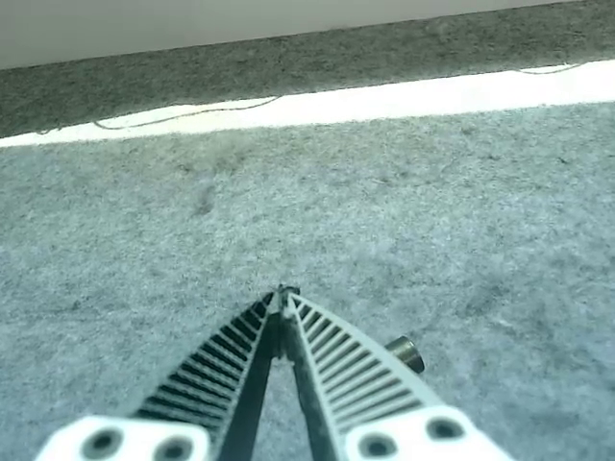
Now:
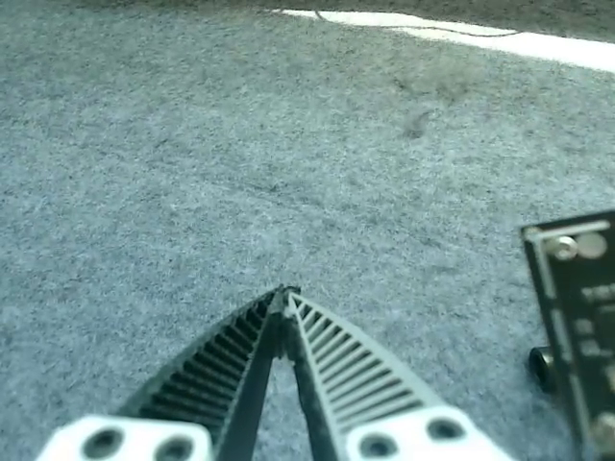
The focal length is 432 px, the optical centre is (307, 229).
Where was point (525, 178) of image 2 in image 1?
[306, 219]
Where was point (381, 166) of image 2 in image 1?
[179, 249]
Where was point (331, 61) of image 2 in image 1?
[116, 164]
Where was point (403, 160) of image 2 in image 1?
[198, 237]
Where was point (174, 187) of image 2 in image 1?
out of view
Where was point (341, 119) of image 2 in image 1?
[134, 216]
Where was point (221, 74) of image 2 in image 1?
[3, 207]
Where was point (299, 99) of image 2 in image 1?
[89, 209]
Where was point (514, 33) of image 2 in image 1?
[274, 98]
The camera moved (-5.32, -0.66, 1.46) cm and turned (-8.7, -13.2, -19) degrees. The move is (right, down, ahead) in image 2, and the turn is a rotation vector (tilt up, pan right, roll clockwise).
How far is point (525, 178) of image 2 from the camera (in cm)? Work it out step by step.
In image 1: (306, 219)
Lens distortion: small
Corrected for the turn = (306, 219) rotated by (8.7, 13.2, 19) degrees = (421, 170)
Shift in x = 421 − 525 = -104 px
Pixels from centre = 421 − 307 = 114 px
Depth = (focal length × move right − pixels from centre × move ahead) / shift = (432 × (-5.32) − 114 × 1.46) / (-104) = (-2298.24 − 166.44) / (-104) = -2464.68 / (-104) = 23.7 cm
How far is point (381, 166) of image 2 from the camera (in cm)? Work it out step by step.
In image 1: (179, 249)
Lens distortion: small
Corrected for the turn = (179, 249) rotated by (8.7, 13.2, 19) degrees = (291, 159)
Shift in x = 291 − 381 = -90 px
Pixels from centre = 291 − 307 = -16 px
Depth = (focal length × move right − pixels from centre × move ahead) / shift = (432 × (-5.32) − (-16) × 1.46) / (-90) = (-2298.24 − (-23.36)) / (-90) = -2274.88 / (-90) = 25.3 cm
